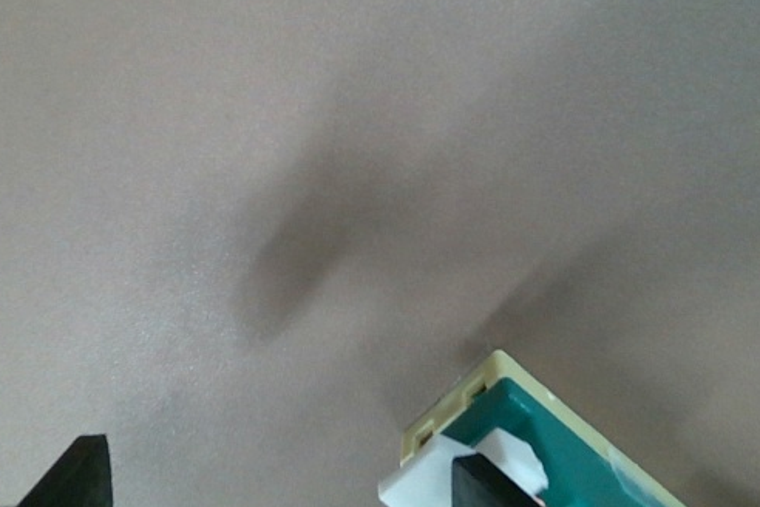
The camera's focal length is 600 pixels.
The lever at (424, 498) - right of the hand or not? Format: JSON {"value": true}
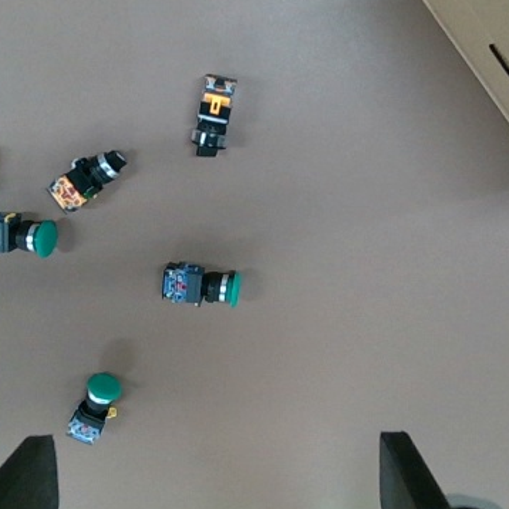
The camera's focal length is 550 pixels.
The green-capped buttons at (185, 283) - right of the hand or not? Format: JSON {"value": false}
